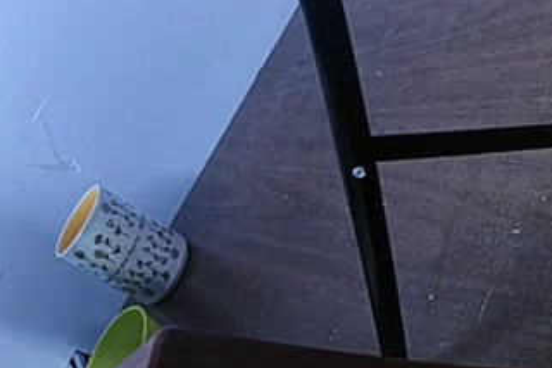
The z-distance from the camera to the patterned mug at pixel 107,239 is 565 mm.
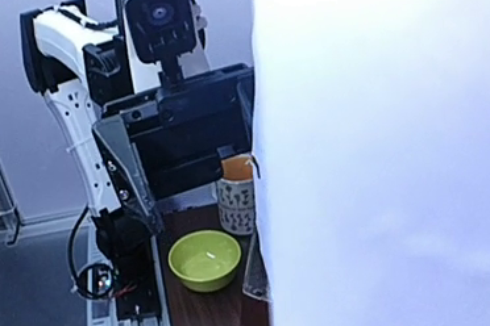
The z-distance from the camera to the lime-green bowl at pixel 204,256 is 714 mm.
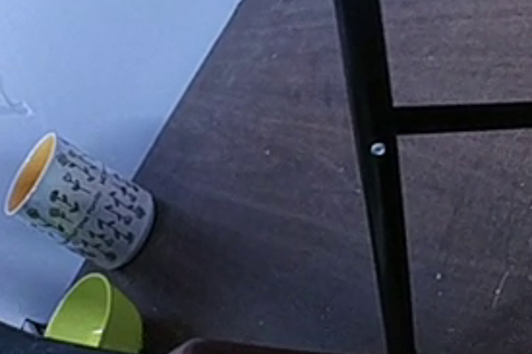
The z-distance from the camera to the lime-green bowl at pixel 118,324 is 461 mm.
